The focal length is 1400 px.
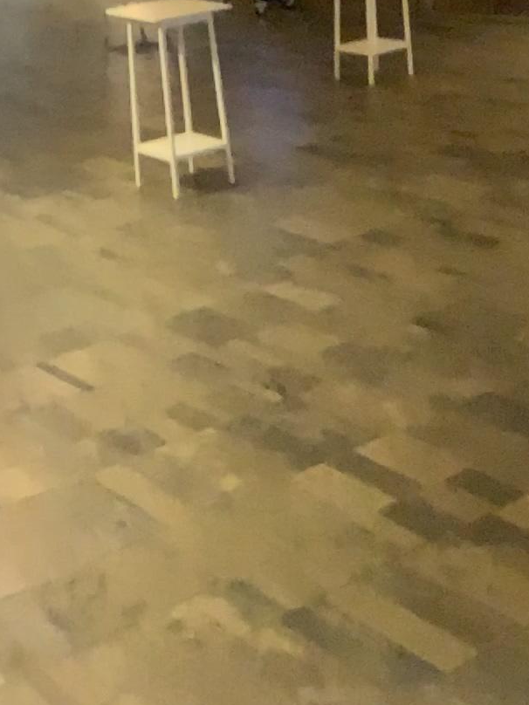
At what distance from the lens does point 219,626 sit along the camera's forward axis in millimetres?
4535

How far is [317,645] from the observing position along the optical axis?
4.39 metres

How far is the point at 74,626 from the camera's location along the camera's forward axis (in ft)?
15.1

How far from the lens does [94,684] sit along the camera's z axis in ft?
14.1
